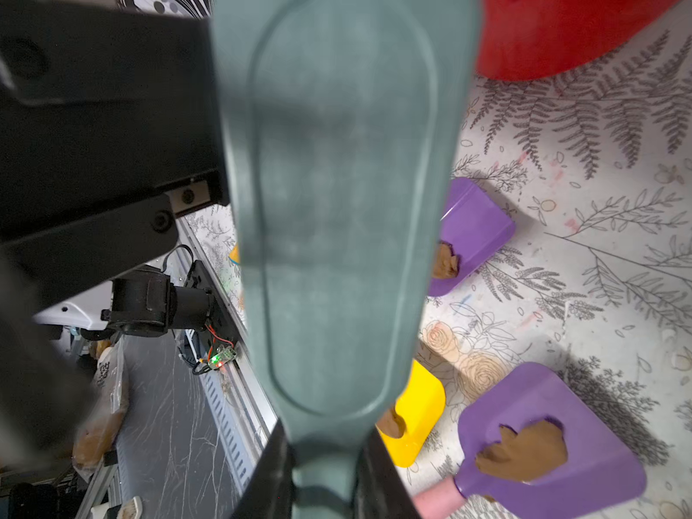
How far is pixel 553,129 from where the picture was taken?
A. 22.9 cm
B. 41.9 cm
A.
Find the distance between pixel 403,435 and the camera.
A. 3.4 cm
B. 12.7 cm
C. 24.7 cm
D. 6.5 cm
C.
From the camera's point of view, is pixel 607,263 or pixel 187,257 farther away?
A. pixel 187,257
B. pixel 607,263
A.
How far is pixel 593,70 to pixel 553,129?
A. 37.7 cm
B. 18.1 cm
C. 4.2 cm
D. 8.7 cm
C.
what depth is pixel 514,112 at
A. 24.8 cm
B. 11.3 cm
A.
Please give distance of pixel 607,263 from pixel 403,435.
A. 18.6 cm
B. 10.5 cm
A.
